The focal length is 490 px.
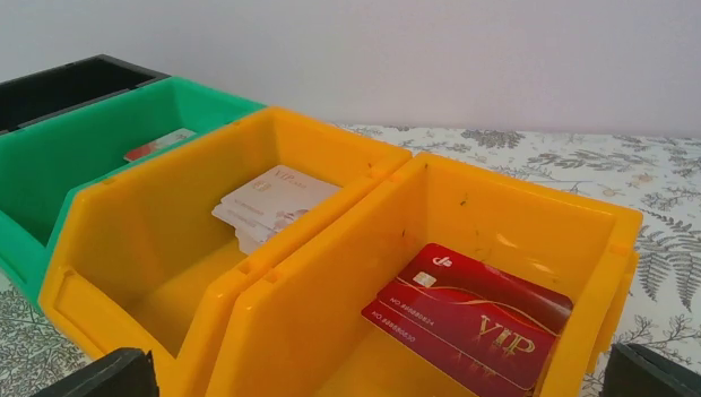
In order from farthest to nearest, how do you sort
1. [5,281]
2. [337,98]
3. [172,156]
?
[337,98] > [5,281] > [172,156]

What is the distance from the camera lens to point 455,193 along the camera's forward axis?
0.26 meters

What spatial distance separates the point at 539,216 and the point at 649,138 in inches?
10.89

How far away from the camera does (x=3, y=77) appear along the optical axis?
1.853ft

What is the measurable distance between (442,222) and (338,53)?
249mm

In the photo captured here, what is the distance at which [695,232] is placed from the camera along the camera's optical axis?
31.9cm

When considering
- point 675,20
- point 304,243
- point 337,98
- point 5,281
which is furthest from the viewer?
point 337,98

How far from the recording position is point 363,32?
1.462 ft

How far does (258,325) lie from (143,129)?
0.27 meters

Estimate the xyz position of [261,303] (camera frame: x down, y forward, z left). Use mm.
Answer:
(40, 187, 34)

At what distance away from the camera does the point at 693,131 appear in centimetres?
42.9

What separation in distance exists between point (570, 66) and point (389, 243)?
0.28 m

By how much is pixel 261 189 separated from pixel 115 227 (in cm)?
8.9

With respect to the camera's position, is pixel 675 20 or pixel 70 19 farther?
pixel 70 19

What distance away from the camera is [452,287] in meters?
0.25

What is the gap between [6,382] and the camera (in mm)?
260

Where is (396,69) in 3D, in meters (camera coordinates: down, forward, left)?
(-0.122, 0.459, -0.044)

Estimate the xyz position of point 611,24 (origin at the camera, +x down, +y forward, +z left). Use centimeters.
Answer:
(-14.6, 39.6, -21.9)

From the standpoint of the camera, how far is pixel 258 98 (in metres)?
0.51

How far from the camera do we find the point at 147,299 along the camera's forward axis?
297 millimetres

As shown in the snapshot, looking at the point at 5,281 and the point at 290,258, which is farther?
the point at 5,281

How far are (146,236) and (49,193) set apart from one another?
12.3 centimetres
